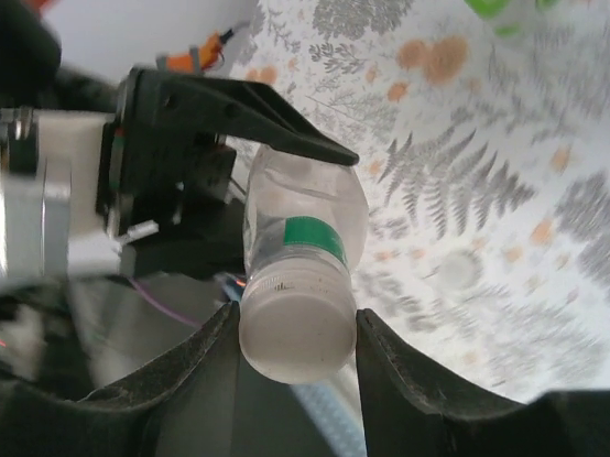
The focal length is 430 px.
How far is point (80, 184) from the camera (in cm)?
20.2
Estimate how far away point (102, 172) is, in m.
0.209
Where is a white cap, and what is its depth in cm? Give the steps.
Pixel: (298, 306)
Opposite edges: (297, 258), (297, 383)
Apparent span = 383 − 258 = 125 px
True span ≈ 4.1 cm
Depth = focal length × true span / apparent span = 430 × 4.1 / 125 = 14.1 cm
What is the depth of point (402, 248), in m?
0.431
